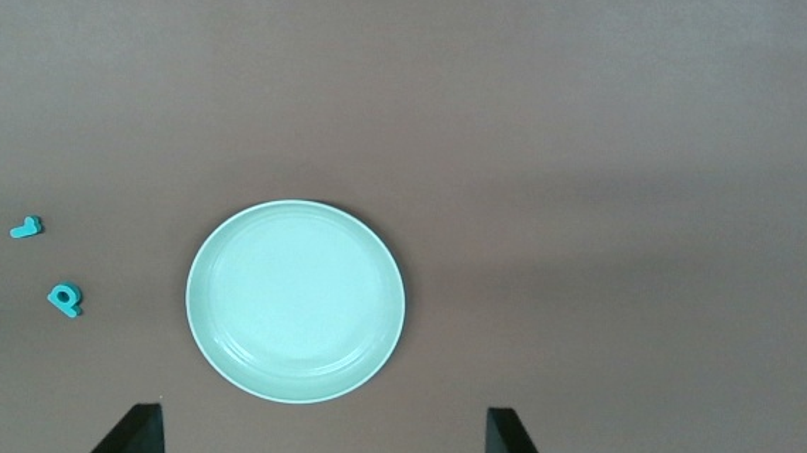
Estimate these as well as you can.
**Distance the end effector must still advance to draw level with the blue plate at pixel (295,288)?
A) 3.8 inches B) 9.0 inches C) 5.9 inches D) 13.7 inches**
D

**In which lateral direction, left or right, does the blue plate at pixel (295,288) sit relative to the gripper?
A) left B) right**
A

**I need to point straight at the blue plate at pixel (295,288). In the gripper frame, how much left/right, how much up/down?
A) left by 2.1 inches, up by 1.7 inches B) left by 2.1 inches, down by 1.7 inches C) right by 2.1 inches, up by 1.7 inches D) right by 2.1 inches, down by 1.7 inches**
B

